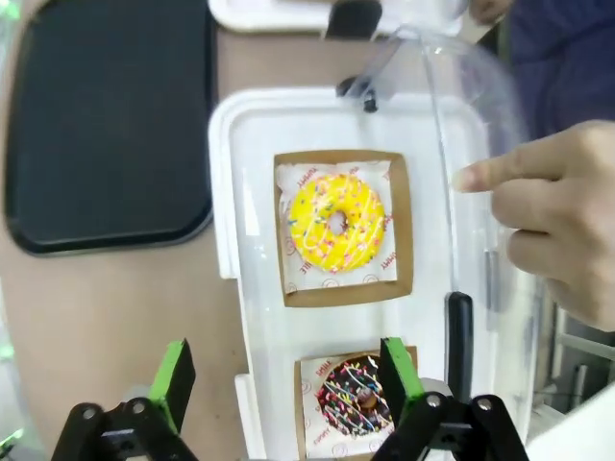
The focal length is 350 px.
The physical width of the cardboard holder at pixel (x=375, y=292) comes out to 13.4 cm.
The yellow donut is approximately 8.8 cm in width.
